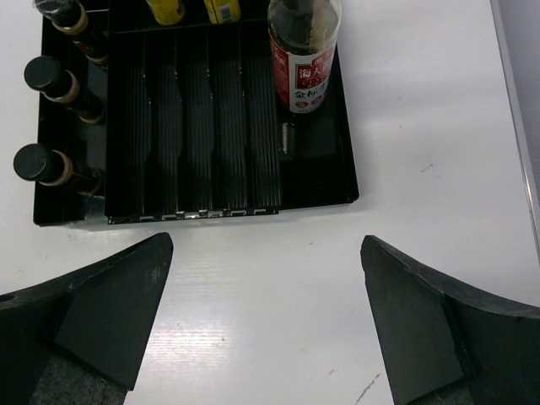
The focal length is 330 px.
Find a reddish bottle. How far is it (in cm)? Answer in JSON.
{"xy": [305, 25], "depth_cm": 27.1}
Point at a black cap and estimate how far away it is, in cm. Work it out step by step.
Pixel: (36, 164)
Opposite edges: (37, 180), (40, 144)
Span in the image = √((40 − 37)² + (180 − 144)²) = 36 px
Real span ≈ 3.7 cm
Depth = focal length × real span / span in the image = 330 × 3.7 / 36 = 33.9 cm
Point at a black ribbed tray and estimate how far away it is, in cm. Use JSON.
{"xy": [203, 143], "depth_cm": 44.4}
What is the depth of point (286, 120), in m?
0.447
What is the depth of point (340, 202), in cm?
38.5
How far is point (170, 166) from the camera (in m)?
0.440
